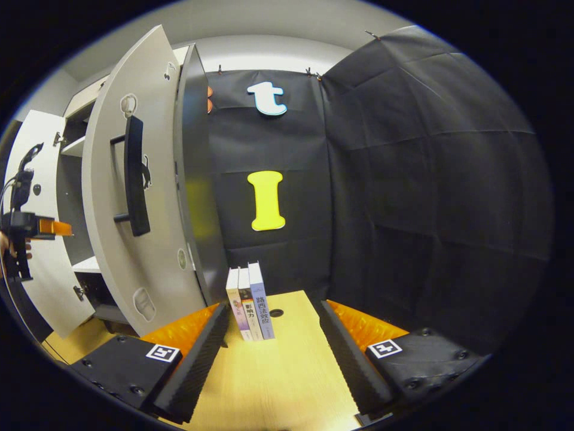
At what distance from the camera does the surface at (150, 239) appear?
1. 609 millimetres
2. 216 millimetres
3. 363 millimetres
2
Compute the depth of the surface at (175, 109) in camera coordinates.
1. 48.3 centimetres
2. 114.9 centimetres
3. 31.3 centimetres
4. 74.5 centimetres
3
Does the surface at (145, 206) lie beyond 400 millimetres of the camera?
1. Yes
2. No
2
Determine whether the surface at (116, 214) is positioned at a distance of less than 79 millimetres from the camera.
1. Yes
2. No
2
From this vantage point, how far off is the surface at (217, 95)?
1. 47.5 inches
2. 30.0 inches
2
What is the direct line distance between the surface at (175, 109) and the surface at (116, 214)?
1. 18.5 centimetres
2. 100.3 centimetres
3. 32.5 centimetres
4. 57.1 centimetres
3
